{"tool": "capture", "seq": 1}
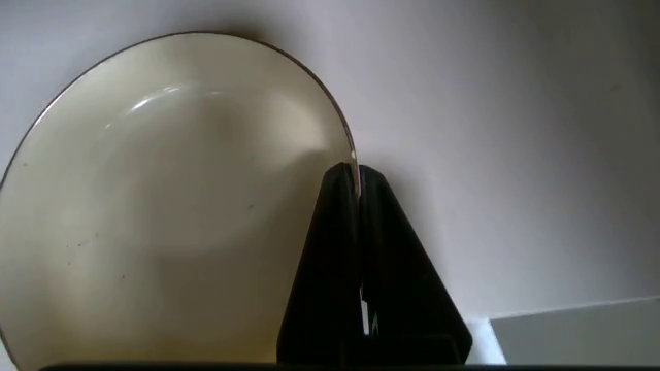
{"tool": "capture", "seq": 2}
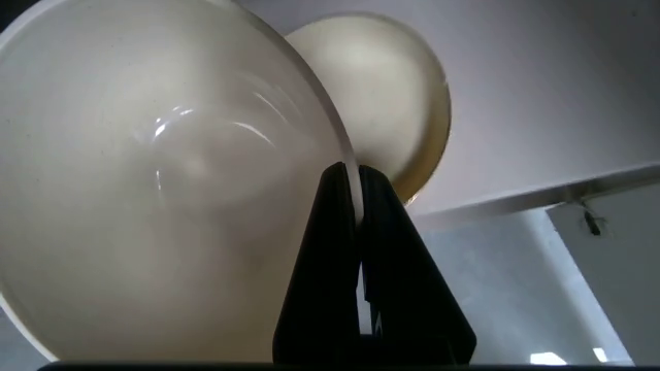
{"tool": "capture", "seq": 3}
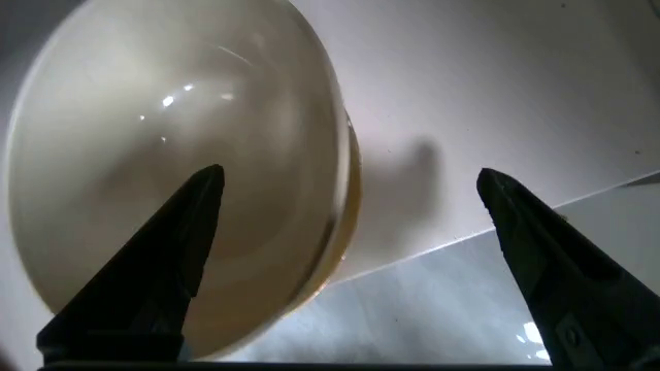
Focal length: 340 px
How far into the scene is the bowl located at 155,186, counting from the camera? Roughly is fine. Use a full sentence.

In this image, the depth of the bowl located at 155,186 is roughly 0.16 meters.

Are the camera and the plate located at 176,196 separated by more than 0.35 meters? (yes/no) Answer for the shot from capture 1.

no

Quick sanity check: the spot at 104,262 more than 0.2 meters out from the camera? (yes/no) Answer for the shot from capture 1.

no

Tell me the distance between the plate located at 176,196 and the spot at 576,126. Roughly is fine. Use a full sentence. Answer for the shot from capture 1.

Taking depth into account, the plate located at 176,196 and the spot at 576,126 are 0.18 meters apart.

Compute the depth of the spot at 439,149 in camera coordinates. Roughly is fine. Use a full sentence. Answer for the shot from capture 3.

The z-distance from the camera to the spot at 439,149 is 0.17 meters.

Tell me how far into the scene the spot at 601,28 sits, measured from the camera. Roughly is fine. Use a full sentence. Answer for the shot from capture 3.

In camera coordinates, the spot at 601,28 has a depth of 0.15 meters.

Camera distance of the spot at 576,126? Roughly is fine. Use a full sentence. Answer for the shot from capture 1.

In camera coordinates, the spot at 576,126 has a depth of 0.14 meters.

